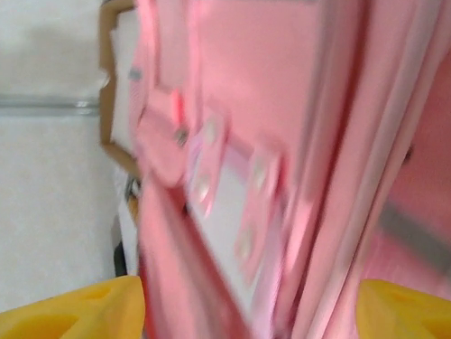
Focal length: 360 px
Q1. How far does the bag seen at column 231, row 88 sit from the gripper fingertips? Use a full sentence.
A1. Measured at the fingertips, my distance to the bag seen at column 231, row 88 is 10.0 centimeters.

